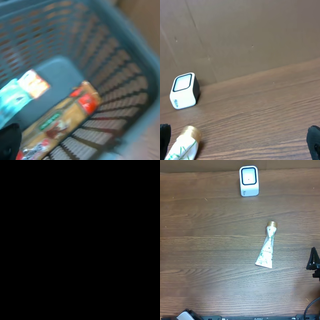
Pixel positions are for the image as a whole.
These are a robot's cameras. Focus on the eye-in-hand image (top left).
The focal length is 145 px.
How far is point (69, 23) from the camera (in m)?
0.34
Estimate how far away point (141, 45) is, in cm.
26.8
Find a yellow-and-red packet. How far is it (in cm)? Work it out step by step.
Position in the image: (63, 117)
Edge pixels: (46, 113), (66, 136)
Size in the image = sqrt((66 - 46)^2 + (136 - 113)^2) = 30 px
Physical size ≈ 8.3 cm
Distance = focal length * physical size / size in the image = 145 * 8.3 / 30 = 40.1 cm
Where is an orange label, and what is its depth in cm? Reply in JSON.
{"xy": [34, 84], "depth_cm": 41.0}
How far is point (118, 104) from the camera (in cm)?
35.6
